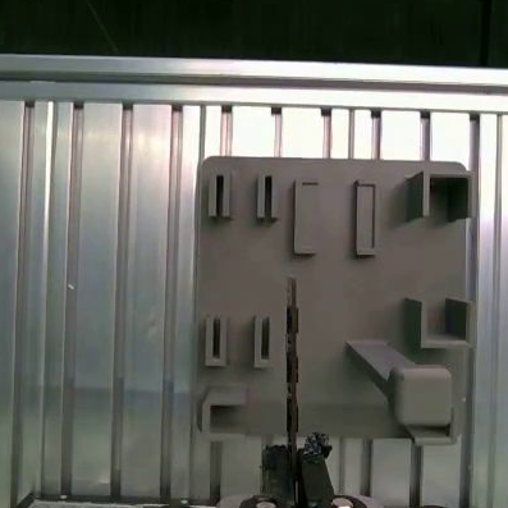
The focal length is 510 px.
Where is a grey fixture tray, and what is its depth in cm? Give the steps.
Location: (367, 233)
Edges: (331, 434), (337, 160)
Span in pixels = √((337 - 331)² + (434 - 160)²) = 274 px
Real span ≈ 21.4 cm
Distance = focal length · real span / span in pixels = 510 · 21.4 / 274 = 39.8 cm
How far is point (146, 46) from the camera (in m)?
1.210
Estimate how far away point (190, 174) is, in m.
0.402
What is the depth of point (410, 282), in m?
0.395
